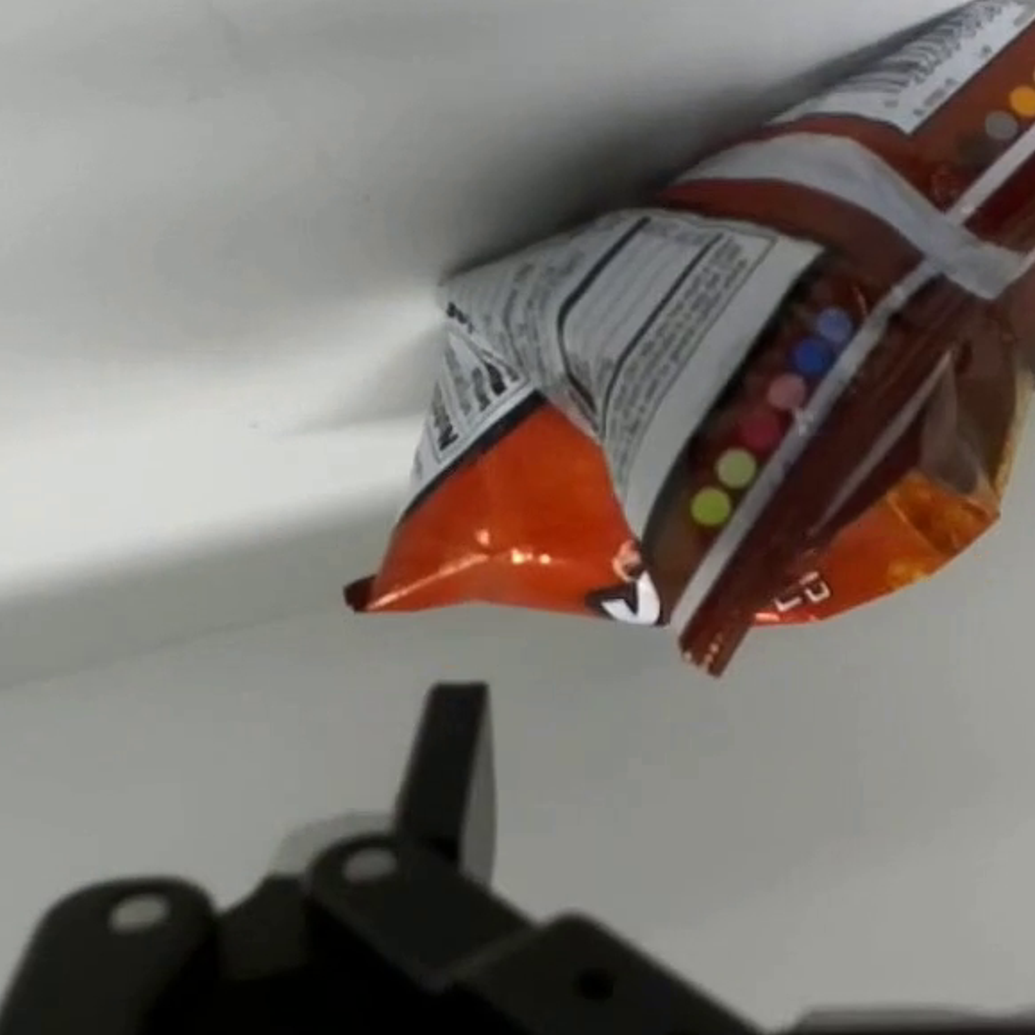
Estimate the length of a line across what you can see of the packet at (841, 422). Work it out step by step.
Physical size ≈ 7.8 cm
Edge pixels: (702, 163), (923, 574)
Size in the image = √((923 - 702)² + (574 - 163)²) = 467 px
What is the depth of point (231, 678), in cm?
39.8
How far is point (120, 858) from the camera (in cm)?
38.3
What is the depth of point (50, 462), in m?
0.268
